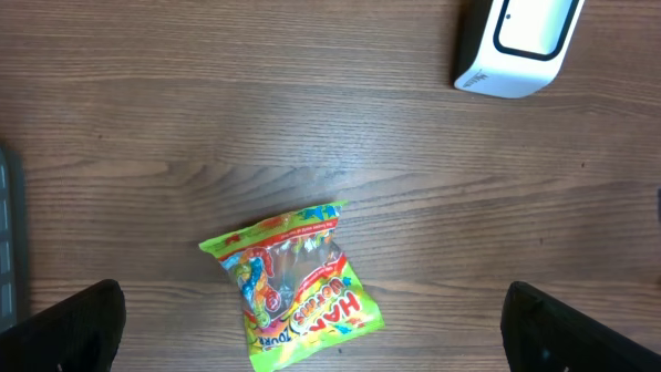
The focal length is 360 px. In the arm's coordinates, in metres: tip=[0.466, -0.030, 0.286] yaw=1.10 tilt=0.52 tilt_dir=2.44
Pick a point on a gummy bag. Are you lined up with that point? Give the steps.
Gummy bag: pixel (310, 309)
Where the gripper would land: (273, 222)
Error right in the picture ≈ 0.037 m
Error up in the picture ≈ -0.084 m
Picture right, in the arm's axes = (cos(yaw), sin(yaw)) = (cos(1.10), sin(1.10)) = (0.454, 0.891)
Picture up, in the arm's axes = (-sin(yaw), cos(yaw)) = (-0.891, 0.454)
Move = error right × picture right + error up × picture up = 0.037 × (0.454, 0.891) + (-0.084) × (-0.891, 0.454) = (0.092, -0.005) m
New position = tip + move = (0.466, -0.030) + (0.092, -0.005) = (0.558, -0.035) m
Distance to move = √(0.092² + (-0.005)²) = 0.092 m
Lined up (within 0.02 m)? 0.092 ≥ 0.02, so no
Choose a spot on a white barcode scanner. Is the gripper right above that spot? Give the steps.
White barcode scanner: pixel (526, 4)
Where the gripper would land: (273, 222)
Error right in the picture ≈ 0.235 m
Error up in the picture ≈ 0.209 m
Picture right, in the arm's axes = (cos(yaw), sin(yaw)) = (cos(1.10), sin(1.10)) = (0.454, 0.891)
Picture up, in the arm's axes = (-sin(yaw), cos(yaw)) = (-0.891, 0.454)
Move = error right × picture right + error up × picture up = 0.235 × (0.454, 0.891) + 0.209 × (-0.891, 0.454) = (-0.080, 0.304) m
New position = tip + move = (0.466, -0.030) + (-0.080, 0.304) = (0.386, 0.274) m
Distance to move = √((-0.080)² + 0.304²) = 0.314 m
Lined up (within 0.02 m)? 0.314 ≥ 0.02, so no
